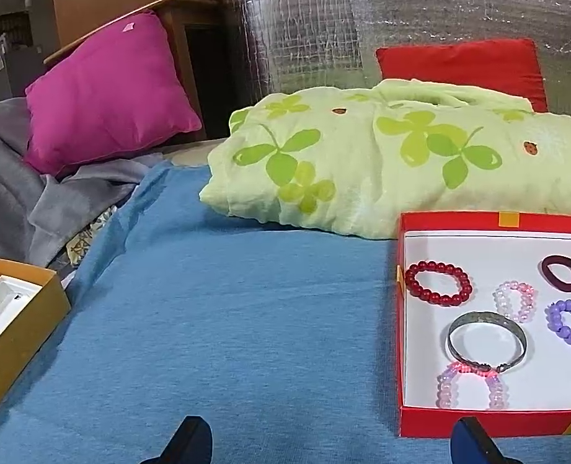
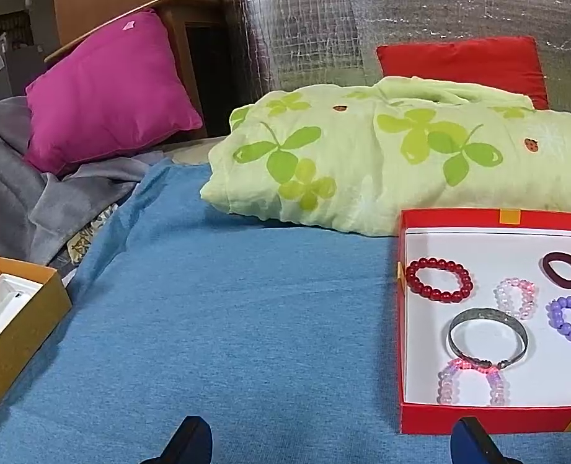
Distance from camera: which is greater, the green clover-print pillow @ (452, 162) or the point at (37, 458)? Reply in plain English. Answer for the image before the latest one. The green clover-print pillow @ (452, 162) is farther.
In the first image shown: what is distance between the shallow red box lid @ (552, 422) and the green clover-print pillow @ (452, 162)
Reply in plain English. I get 12.4 inches.
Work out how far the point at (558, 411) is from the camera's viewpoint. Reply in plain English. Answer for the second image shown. It's roughly 6.2 inches from the lens.
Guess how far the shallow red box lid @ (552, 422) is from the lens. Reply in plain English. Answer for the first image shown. It's about 6.4 inches away.
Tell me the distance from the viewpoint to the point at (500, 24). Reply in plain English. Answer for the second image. The camera is 30.3 inches from the point at (500, 24).
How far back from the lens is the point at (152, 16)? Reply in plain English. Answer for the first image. It's roughly 30.3 inches from the lens.
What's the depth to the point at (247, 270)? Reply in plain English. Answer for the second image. The camera is 16.3 inches from the point at (247, 270).
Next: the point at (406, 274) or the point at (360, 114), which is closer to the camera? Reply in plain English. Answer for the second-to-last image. The point at (406, 274) is closer.
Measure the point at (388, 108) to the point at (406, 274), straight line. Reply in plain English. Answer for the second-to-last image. Looks like 10.3 inches.
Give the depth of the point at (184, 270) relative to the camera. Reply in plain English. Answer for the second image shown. About 17.7 inches from the camera.
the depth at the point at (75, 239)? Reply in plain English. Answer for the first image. It's roughly 22.0 inches from the lens.
